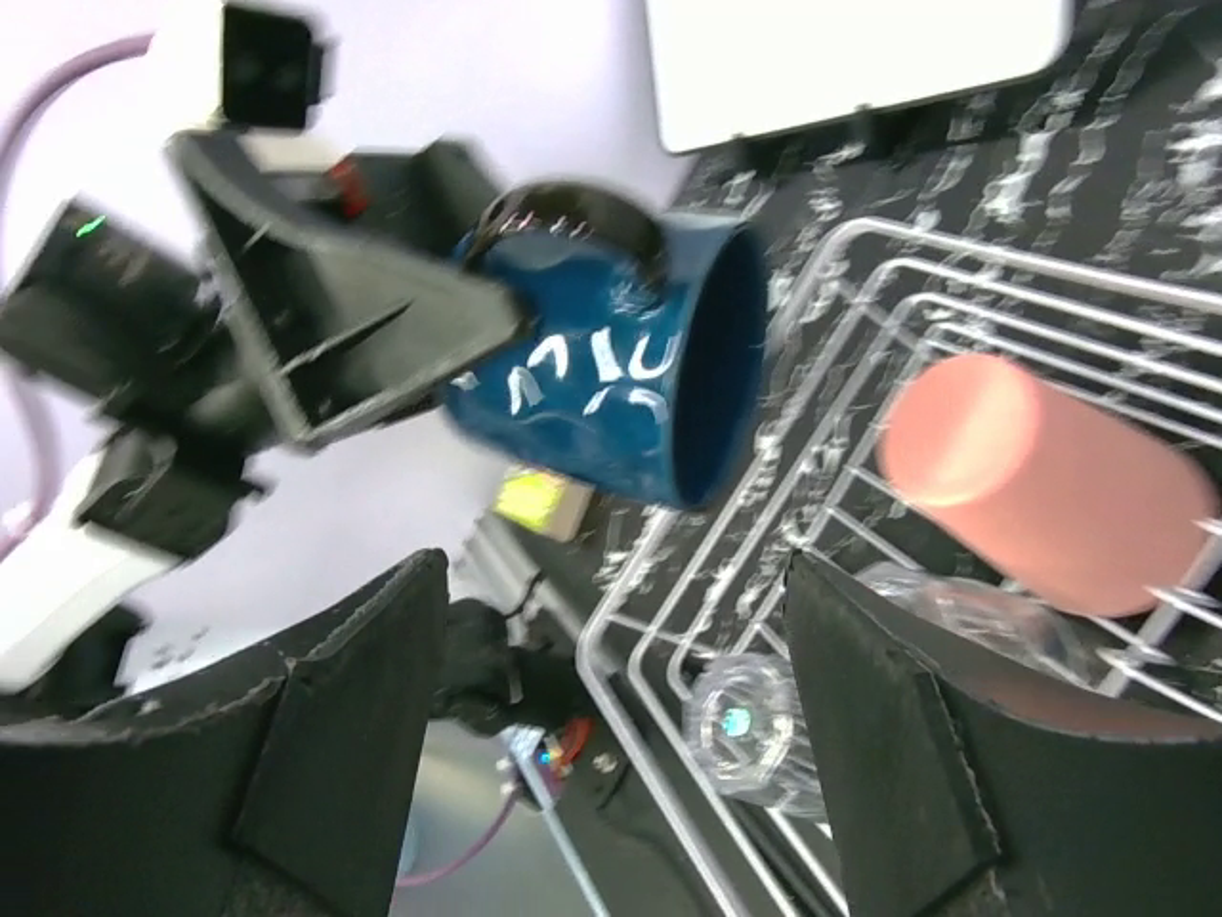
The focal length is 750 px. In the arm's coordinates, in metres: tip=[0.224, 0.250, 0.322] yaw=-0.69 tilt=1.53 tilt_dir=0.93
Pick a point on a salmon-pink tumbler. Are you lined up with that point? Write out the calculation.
Salmon-pink tumbler: at (1079, 505)
Where the gripper would land if lowered straight down: (1163, 793)
Gap right in the picture ≈ 0.040 m (measured in the arm's xy plane; from this camera angle, the point appears left of the landing spot)
Gap up in the picture ≈ 0.074 m
Picture right, in the arm's axes = (cos(yaw), sin(yaw)) = (cos(-0.69), sin(-0.69)) = (0.771, -0.637)
Picture up, in the arm's axes = (-sin(yaw), cos(yaw)) = (0.637, 0.771)
Move = gap right × picture right + gap up × picture up = 0.040 × (0.771, -0.637) + 0.074 × (0.637, 0.771) = (0.078, 0.032) m
Target = tip + move = (0.224, 0.250) + (0.078, 0.032) = (0.302, 0.282) m
Length of the move = √(0.078² + 0.032²) = 0.084 m
Lined up (within 0.02 m)? 0.084 ≥ 0.02, so no
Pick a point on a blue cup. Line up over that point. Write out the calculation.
Blue cup: at (625, 392)
Where the gripper would land if lowered straight down: (1163, 793)
Gap right in the picture ≈ -0.008 m
Gap up in the picture ≈ 0.057 m
Picture right, in the arm's axes = (cos(yaw), sin(yaw)) = (cos(-0.69), sin(-0.69)) = (0.771, -0.637)
Picture up, in the arm's axes = (-sin(yaw), cos(yaw)) = (0.637, 0.771)
Move = gap right × picture right + gap up × picture up = -0.008 × (0.771, -0.637) + 0.057 × (0.637, 0.771) = (0.030, 0.049) m
Target = tip + move = (0.224, 0.250) + (0.030, 0.049) = (0.254, 0.299) m
Length of the move = √(0.030² + 0.049²) = 0.057 m
Lined up before moving (within 0.02 m)? 0.057 ≥ 0.02, so no
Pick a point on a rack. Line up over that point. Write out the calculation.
Rack: at (892, 295)
Where the gripper would land if lowered straight down: (1163, 793)
Gap right in the picture ≈ -0.038 m
Gap up in the picture ≈ 0.332 m
Picture right, in the arm's axes = (cos(yaw), sin(yaw)) = (cos(-0.69), sin(-0.69)) = (0.771, -0.637)
Picture up, in the arm's axes = (-sin(yaw), cos(yaw)) = (0.637, 0.771)
Move = gap right × picture right + gap up × picture up = -0.038 × (0.771, -0.637) + 0.332 × (0.637, 0.771) = (0.182, 0.280) m
Target = tip + move = (0.224, 0.250) + (0.182, 0.280) = (0.406, 0.530) m
Length of the move = √(0.182² + 0.280²) = 0.334 m
Lined up before moving (within 0.02 m)? 0.334 ≥ 0.02, so no
